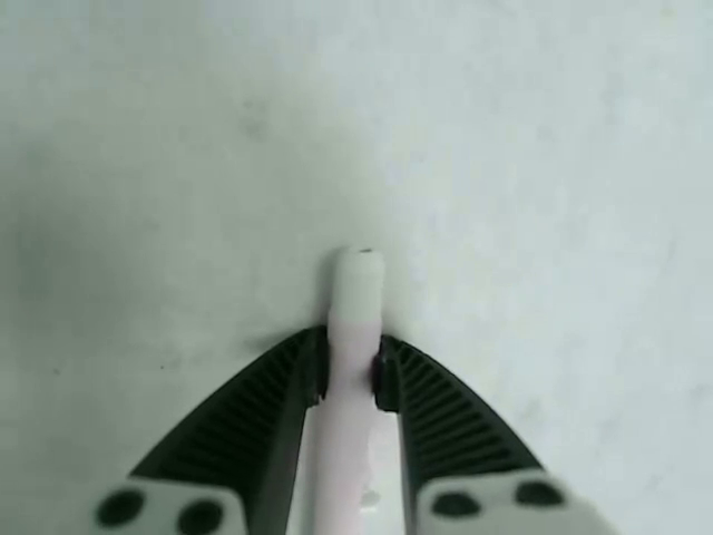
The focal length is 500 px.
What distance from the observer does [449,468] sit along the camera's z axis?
8.7 centimetres

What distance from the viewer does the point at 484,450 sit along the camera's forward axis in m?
0.090

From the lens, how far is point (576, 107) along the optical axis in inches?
5.74

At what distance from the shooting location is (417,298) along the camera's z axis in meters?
0.162

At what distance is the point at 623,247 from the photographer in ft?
0.525

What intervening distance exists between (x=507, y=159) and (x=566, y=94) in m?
0.024

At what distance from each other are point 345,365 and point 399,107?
74mm

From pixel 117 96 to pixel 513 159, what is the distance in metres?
0.113

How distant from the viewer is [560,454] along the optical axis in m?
0.181

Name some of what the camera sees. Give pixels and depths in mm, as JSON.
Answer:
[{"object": "white pen", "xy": [357, 284], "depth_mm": 136}]

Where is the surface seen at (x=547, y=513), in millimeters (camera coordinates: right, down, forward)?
(26, 36, 74)

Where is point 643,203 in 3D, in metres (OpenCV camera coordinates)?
(0.085, -0.020, 0.156)

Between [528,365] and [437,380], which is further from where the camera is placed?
[528,365]

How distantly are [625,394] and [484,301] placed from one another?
6.1cm

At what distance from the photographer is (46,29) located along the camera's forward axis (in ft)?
0.435

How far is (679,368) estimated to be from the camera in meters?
0.171

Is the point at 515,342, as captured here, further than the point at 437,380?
Yes
